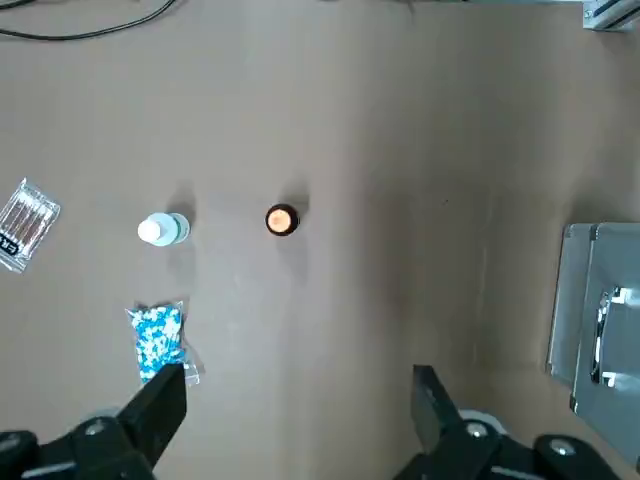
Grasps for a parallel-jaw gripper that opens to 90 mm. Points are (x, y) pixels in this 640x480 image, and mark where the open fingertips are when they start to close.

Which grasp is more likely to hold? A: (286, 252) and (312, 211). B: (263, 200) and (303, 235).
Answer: B

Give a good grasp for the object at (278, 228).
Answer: [[278, 199], [286, 242]]

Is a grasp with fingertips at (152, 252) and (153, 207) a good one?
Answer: Yes

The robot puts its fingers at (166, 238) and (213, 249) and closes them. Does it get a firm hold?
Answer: No

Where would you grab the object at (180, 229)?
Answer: [[153, 211], [154, 248]]

